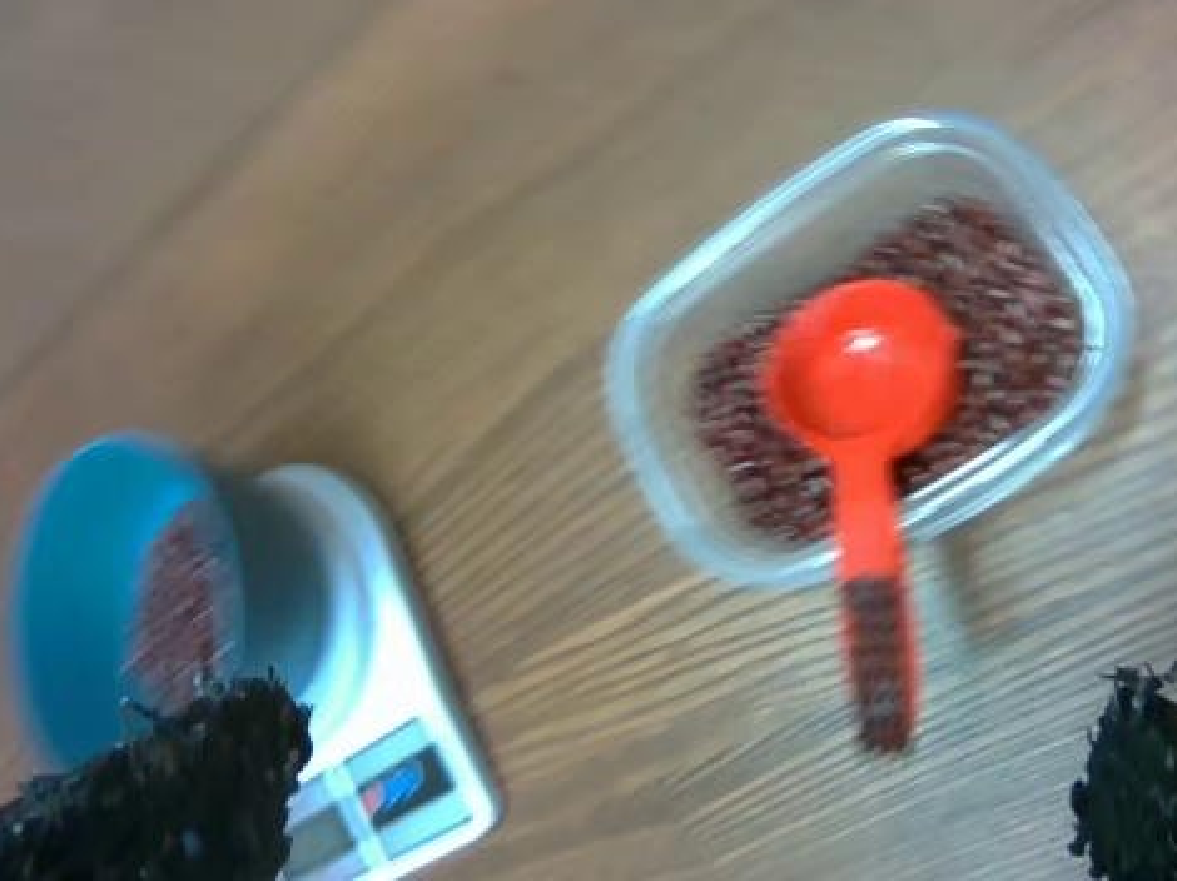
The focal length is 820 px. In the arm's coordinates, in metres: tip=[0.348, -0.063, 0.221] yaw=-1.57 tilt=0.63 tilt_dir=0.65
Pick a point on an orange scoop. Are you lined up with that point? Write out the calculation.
Orange scoop: pixel (860, 369)
Where the gripper would land if it went straight down: (959, 556)
Gap right in the picture ≈ -0.024 m
Gap up in the picture ≈ 0.066 m
Picture right, in the arm's axes = (cos(yaw), sin(yaw)) = (cos(-1.57), sin(-1.57)) = (0.001, -1.000)
Picture up, in the arm's axes = (-sin(yaw), cos(yaw)) = (1.000, 0.001)
Move = gap right × picture right + gap up × picture up = -0.024 × (0.001, -1.000) + 0.066 × (1.000, 0.001) = (0.066, 0.024) m
New position = tip + move = (0.348, -0.063) + (0.066, 0.024) = (0.414, -0.039) m
Length of the move = √(0.066² + 0.024²) = 0.070 m
Lined up (within 0.02 m)? 0.070 ≥ 0.02, so no
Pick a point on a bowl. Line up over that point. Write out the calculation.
Bowl: pixel (927, 156)
Where the gripper would land if it went straight down: (959, 556)
Gap right in the picture ≈ 0.001 m
Gap up in the picture ≈ 0.132 m
Picture right, in the arm's axes = (cos(yaw), sin(yaw)) = (cos(-1.57), sin(-1.57)) = (0.001, -1.000)
Picture up, in the arm's axes = (-sin(yaw), cos(yaw)) = (1.000, 0.001)
Move = gap right × picture right + gap up × picture up = 0.001 × (0.001, -1.000) + 0.132 × (1.000, 0.001) = (0.132, -0.001) m
New position = tip + move = (0.348, -0.063) + (0.132, -0.001) = (0.480, -0.064) m
Length of the move = √(0.132² + (-0.001)²) = 0.132 m
Lined up before moving (within 0.02 m)? 0.132 ≥ 0.02, so no
